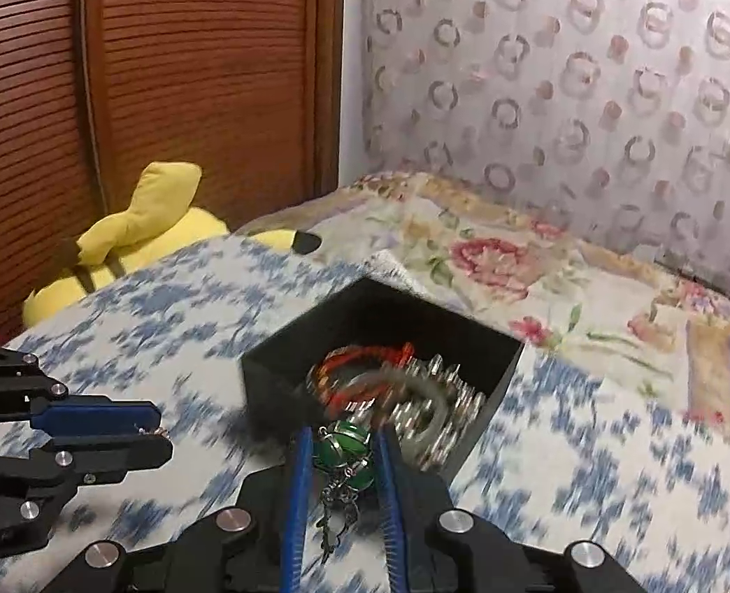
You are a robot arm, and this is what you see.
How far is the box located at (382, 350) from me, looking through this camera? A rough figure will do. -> 31cm
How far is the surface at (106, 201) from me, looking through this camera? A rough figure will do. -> 79cm
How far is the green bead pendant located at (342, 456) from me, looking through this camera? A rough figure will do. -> 12cm
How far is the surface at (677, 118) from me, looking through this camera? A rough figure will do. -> 139cm
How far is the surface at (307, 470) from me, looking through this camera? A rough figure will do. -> 10cm
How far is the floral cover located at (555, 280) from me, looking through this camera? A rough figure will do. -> 104cm
